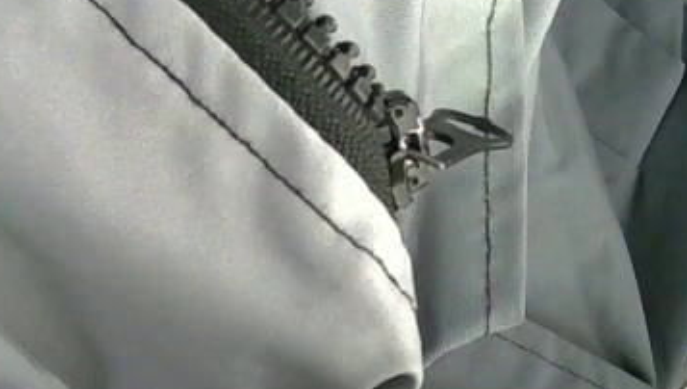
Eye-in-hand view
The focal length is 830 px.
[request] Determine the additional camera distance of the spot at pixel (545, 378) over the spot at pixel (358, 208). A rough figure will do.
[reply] 4 in
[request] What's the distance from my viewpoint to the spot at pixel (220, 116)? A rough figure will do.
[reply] 3 in
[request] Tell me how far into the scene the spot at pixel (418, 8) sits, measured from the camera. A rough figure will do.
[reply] 4 in
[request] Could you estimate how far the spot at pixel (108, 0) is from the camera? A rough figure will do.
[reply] 3 in
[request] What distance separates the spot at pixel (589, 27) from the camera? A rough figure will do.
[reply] 10 in
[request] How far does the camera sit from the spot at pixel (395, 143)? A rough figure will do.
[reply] 4 in
